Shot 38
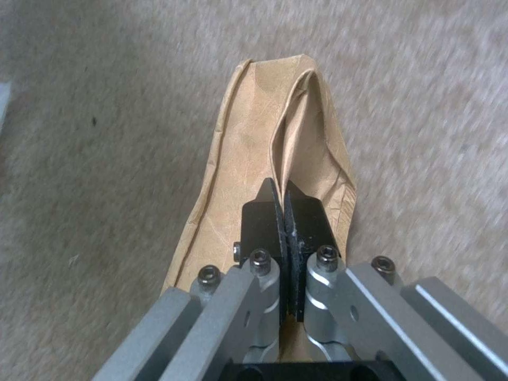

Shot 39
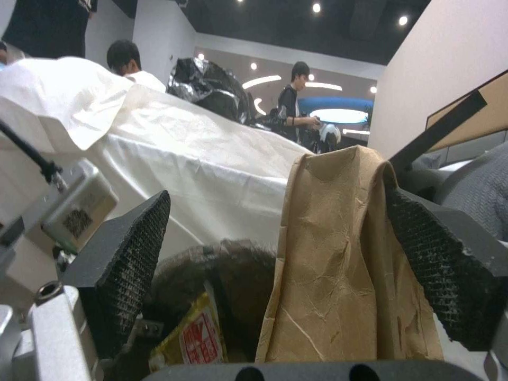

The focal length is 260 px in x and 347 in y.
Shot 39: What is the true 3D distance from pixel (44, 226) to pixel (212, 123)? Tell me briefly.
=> My estimate is 59.8 cm.
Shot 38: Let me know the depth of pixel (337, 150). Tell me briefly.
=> Somewhere near 14.3 cm.
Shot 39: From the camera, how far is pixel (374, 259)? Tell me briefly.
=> About 11.9 cm.
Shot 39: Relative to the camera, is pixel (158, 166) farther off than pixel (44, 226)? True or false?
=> true
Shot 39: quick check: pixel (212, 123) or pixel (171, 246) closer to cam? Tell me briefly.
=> It's pixel (171, 246).
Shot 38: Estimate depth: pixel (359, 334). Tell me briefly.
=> Roughly 7.5 cm from the viewpoint.
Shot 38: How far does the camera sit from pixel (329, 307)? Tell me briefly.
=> The camera is 8.8 cm from pixel (329, 307).
